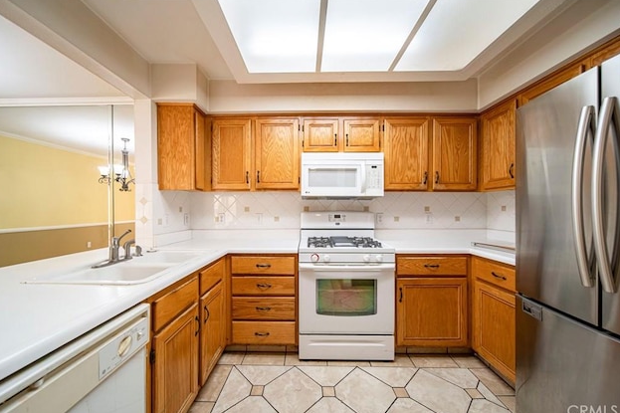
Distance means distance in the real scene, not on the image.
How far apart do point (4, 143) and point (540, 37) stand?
4.15 meters

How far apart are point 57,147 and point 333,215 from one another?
2842mm

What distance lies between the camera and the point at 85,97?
216 cm

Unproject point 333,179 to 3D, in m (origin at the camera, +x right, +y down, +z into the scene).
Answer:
(0.22, -0.24, 2.29)

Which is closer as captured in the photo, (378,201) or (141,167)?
(141,167)

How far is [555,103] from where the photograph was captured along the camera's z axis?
111 cm

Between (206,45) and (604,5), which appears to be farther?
(206,45)

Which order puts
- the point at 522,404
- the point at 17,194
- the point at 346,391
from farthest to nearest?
the point at 17,194 → the point at 346,391 → the point at 522,404

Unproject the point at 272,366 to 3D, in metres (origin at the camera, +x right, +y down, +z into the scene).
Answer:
(-0.29, 1.24, 1.93)

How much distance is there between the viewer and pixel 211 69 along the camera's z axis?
217 centimetres

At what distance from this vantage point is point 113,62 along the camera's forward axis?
166 cm

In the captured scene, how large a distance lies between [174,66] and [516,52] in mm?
2654

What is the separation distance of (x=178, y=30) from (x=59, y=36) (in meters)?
0.65

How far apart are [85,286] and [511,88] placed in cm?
293

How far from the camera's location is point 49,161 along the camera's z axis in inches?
92.1

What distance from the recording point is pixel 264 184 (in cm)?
241

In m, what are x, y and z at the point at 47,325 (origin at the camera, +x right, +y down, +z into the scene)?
(-0.73, 0.33, 0.69)

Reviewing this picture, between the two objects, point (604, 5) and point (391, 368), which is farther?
point (391, 368)

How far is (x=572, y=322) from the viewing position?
105 centimetres

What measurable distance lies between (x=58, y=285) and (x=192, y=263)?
57 cm

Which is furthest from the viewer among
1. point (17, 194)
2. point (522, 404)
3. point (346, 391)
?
point (17, 194)

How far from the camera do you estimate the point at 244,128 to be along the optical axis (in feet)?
7.95

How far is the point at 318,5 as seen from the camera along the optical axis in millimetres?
1358
